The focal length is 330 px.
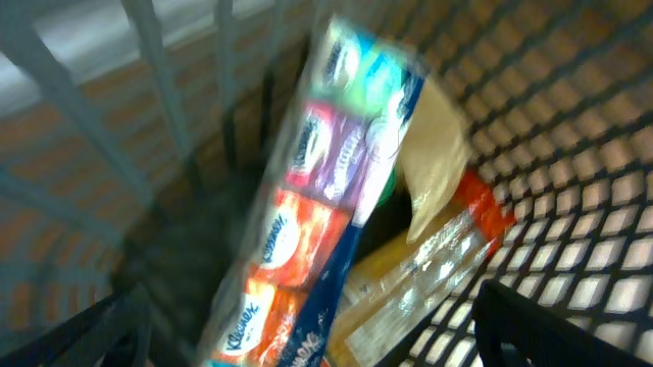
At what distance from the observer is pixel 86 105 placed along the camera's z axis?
0.135 metres

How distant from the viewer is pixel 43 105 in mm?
120

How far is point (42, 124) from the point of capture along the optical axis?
125 mm

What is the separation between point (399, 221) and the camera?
32.9cm

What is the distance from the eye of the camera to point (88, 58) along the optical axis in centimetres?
12.0

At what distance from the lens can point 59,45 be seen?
4.26 inches

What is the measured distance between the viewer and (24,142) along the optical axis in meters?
0.125
